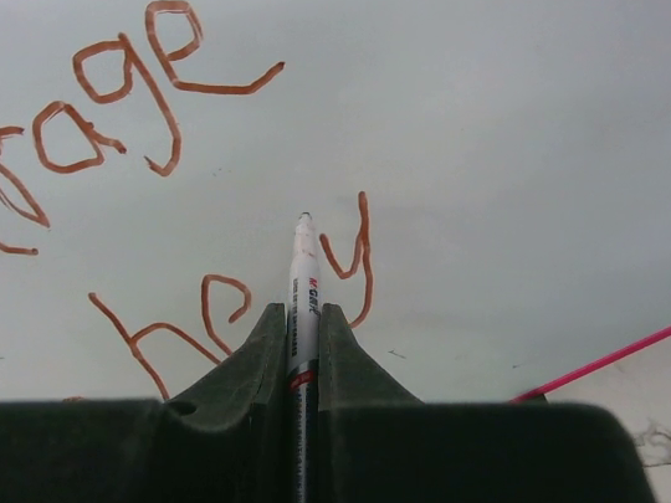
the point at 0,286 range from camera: 21.8 cm
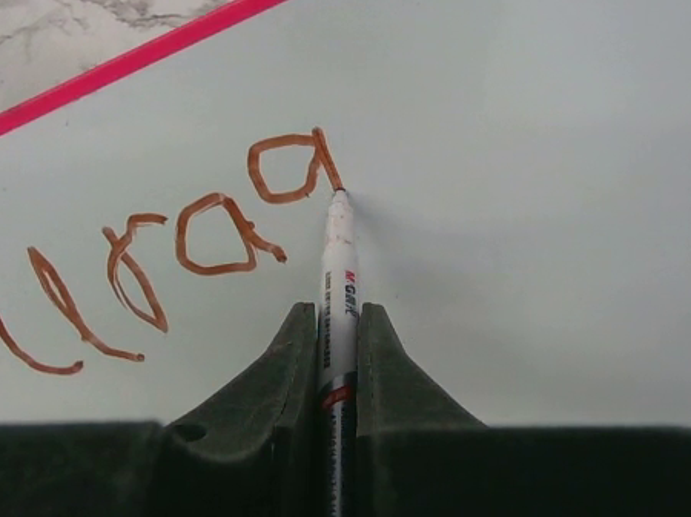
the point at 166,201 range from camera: 18.2 cm
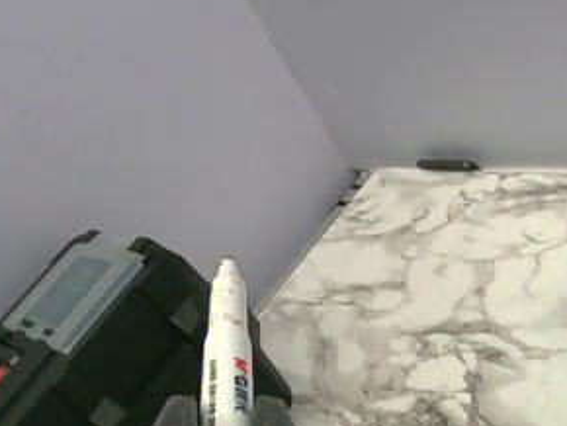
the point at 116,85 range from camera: 79.8 cm
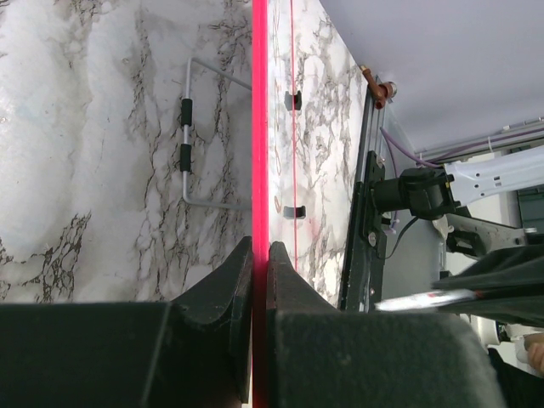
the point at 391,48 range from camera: 69.9 cm
